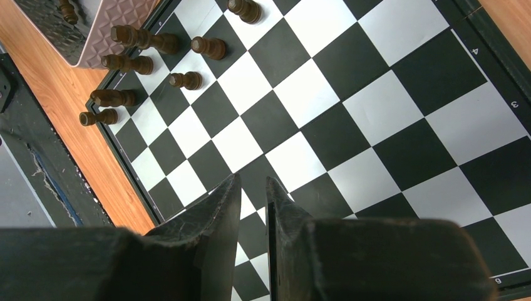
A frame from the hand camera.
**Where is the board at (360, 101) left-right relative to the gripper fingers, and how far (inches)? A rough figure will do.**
Just about 3in right.

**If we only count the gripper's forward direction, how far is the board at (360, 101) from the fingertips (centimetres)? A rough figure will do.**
6cm or so.

